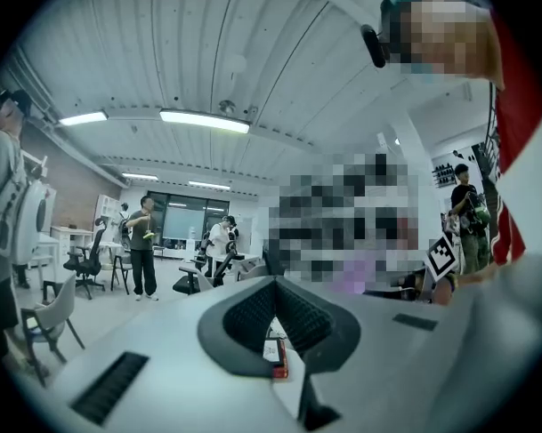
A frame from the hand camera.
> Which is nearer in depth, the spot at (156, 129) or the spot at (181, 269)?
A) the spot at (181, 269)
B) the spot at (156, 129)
A)
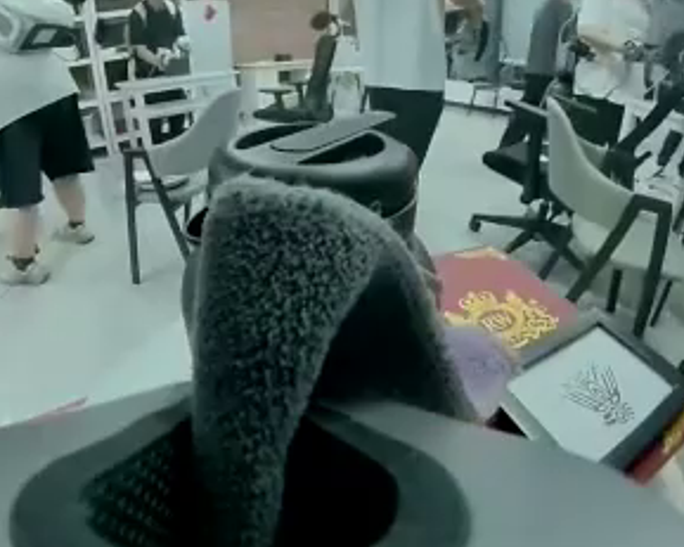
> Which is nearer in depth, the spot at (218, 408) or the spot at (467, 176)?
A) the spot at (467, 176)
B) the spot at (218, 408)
B)
